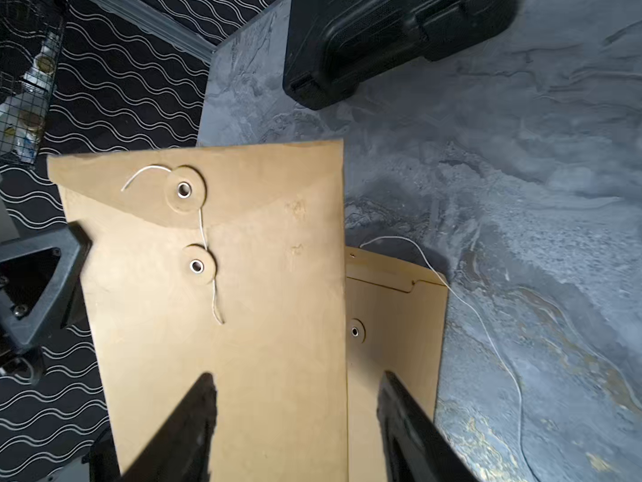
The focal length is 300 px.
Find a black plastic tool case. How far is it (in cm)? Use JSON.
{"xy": [378, 10], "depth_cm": 28.7}
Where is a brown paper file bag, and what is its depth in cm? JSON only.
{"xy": [273, 356], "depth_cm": 19.0}
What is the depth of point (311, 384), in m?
0.190
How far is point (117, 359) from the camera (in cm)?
21.3
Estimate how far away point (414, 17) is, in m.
0.249
